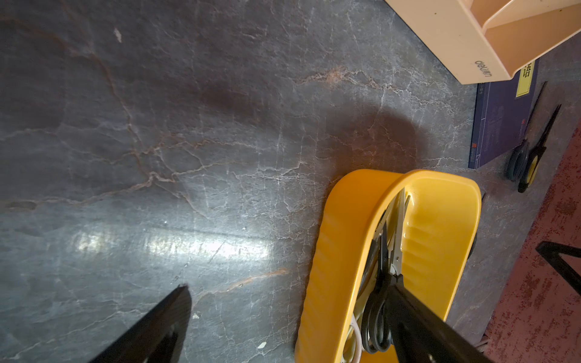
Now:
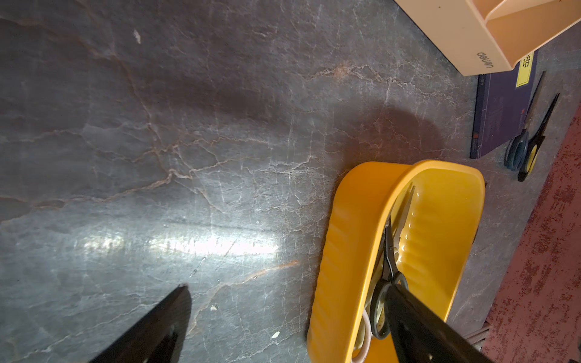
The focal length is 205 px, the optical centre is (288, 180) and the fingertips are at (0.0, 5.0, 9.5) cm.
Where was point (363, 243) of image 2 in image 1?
[352, 252]
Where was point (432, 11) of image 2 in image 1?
[429, 18]
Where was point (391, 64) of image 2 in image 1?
[387, 70]
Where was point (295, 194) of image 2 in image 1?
[284, 201]
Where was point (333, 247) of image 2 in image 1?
[322, 256]
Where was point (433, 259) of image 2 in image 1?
[429, 270]
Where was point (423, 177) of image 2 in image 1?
[418, 186]
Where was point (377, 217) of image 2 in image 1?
[366, 225]
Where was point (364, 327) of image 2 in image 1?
[354, 340]
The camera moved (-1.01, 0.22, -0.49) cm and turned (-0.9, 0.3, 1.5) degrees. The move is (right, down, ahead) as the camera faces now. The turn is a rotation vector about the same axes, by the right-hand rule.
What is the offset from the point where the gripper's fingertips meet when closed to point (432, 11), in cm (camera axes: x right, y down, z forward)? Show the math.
Match in image 1: (429, 18)
Lens distortion: small
Without the rotation = (429, 18) rotated by (0.9, -0.3, -1.5) degrees = (425, 10)
Parallax in x = 425 - 432 = -7 px, too small to triangulate
Estimated depth ≈ 17.4 cm
Right of the camera ≈ 12.3 cm
Down from the camera ≈ -13.5 cm
Offset = (right, down, depth) - fingertips = (12.3, -13.5, 17.4) - (0.0, 5.0, 9.5) = (12.3, -18.5, 7.9) cm
Between the fingers? no
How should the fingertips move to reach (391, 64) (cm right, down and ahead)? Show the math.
Match in image 1: (387, 70)
Lens distortion: small
Without the rotation = (387, 70) rotated by (0.9, -0.3, -1.5) degrees = (384, 64)
Parallax in x = 384 - 391 = -7 px, too small to triangulate
Estimated depth ≈ 19.8 cm
Right of the camera ≈ 10.0 cm
Down from the camera ≈ -10.5 cm
Offset = (right, down, depth) - fingertips = (10.0, -10.5, 19.8) - (0.0, 5.0, 9.5) = (10.0, -15.5, 10.3) cm
Between the fingers? no
